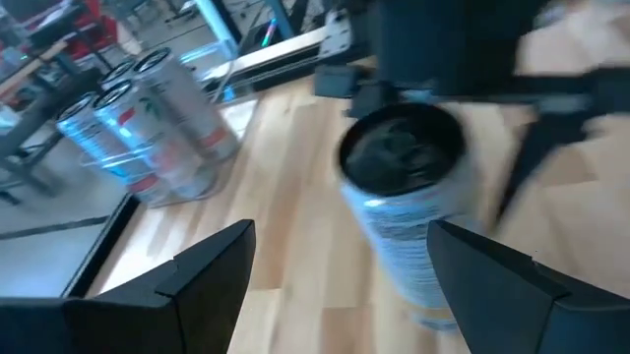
gripper advance to level with the can at (404, 197)	2.2 cm
the can at (404, 197) left/right of gripper	right
